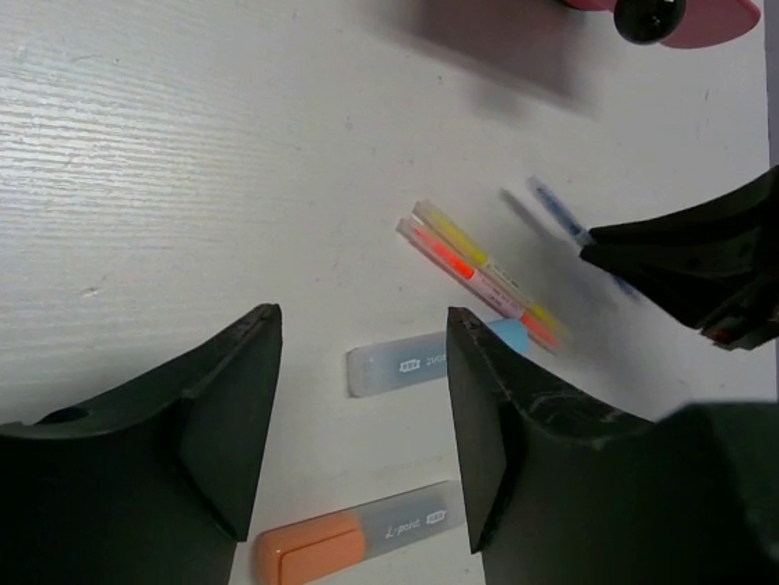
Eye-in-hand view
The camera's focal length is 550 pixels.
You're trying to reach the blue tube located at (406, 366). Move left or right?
right

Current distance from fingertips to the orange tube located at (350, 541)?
~13.9 cm

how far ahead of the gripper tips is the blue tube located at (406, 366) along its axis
~4.4 cm

